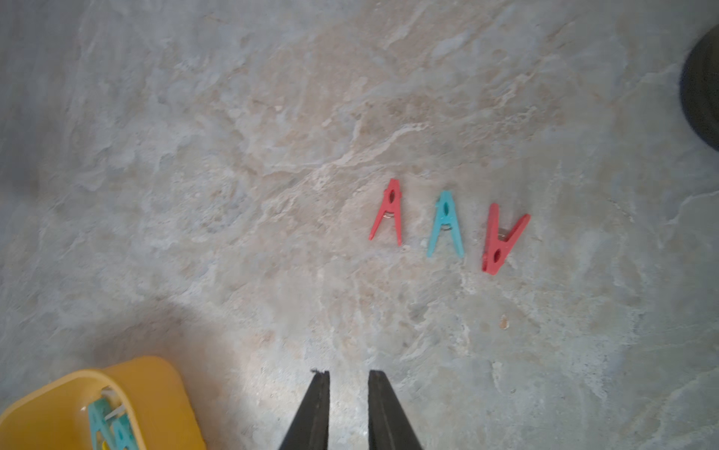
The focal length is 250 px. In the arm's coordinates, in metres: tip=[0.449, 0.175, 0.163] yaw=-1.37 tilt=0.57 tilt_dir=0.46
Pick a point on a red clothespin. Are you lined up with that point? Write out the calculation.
Red clothespin: at (498, 247)
Where the gripper would land: (350, 381)
Gap right in the image ≈ 0.104 m
Gap up in the image ≈ 0.052 m
Image right, in the arm's axes = (cos(yaw), sin(yaw)) = (cos(-1.37), sin(-1.37)) = (0.199, -0.980)
Image up, in the arm's axes = (-sin(yaw), cos(yaw)) = (0.980, 0.199)
Move = gap right × image right + gap up × image up = 0.104 × (0.199, -0.980) + 0.052 × (0.980, 0.199) = (0.072, -0.092) m
New position = tip + move = (0.449, 0.175) + (0.072, -0.092) = (0.521, 0.083) m
Distance to move = √(0.072² + (-0.092)²) = 0.117 m
Lined up (within 0.02 m)? 0.117 ≥ 0.02, so no
